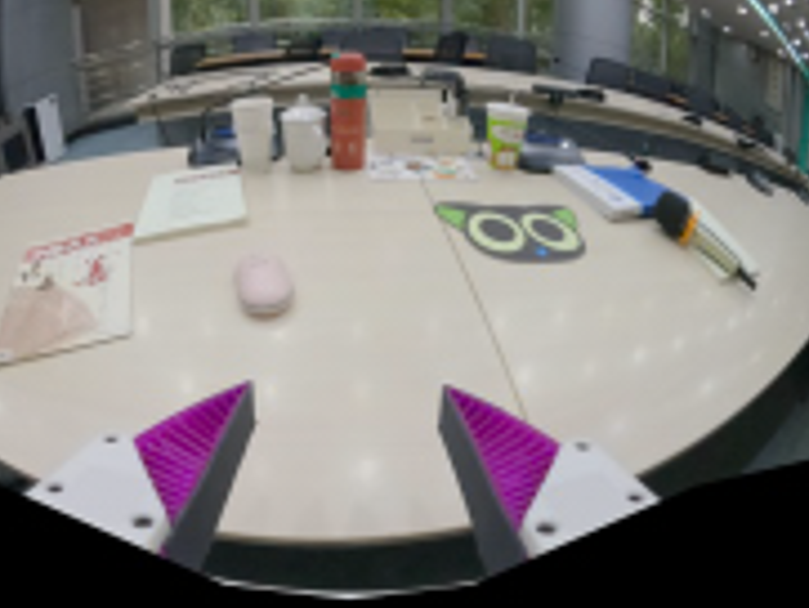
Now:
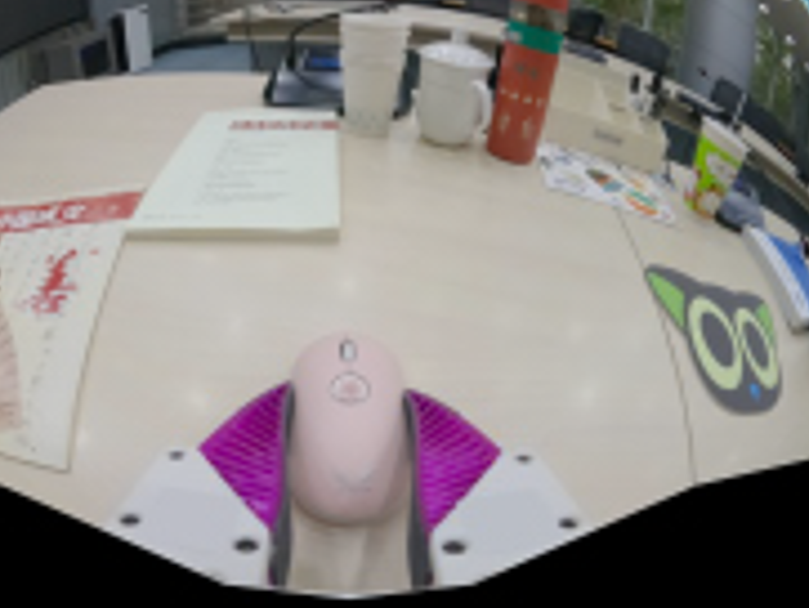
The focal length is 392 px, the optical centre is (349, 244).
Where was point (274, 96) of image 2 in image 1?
[196, 159]
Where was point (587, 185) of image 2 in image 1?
[401, 173]
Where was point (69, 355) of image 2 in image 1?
[120, 293]
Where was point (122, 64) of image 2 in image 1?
[39, 155]
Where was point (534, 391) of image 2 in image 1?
[352, 261]
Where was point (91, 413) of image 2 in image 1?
[140, 310]
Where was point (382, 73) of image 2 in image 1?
[260, 134]
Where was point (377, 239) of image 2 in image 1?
[268, 220]
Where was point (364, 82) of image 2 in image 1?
[251, 143]
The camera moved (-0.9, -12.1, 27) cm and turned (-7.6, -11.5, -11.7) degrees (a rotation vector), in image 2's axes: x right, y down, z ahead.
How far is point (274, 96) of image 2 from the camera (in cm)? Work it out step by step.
In image 1: (196, 159)
Lens distortion: too large to triangulate
Depth by eye ≈ 50.7 cm
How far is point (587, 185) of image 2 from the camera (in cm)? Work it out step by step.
In image 1: (401, 173)
Lens distortion: too large to triangulate
Depth by eye ≈ 40.5 cm
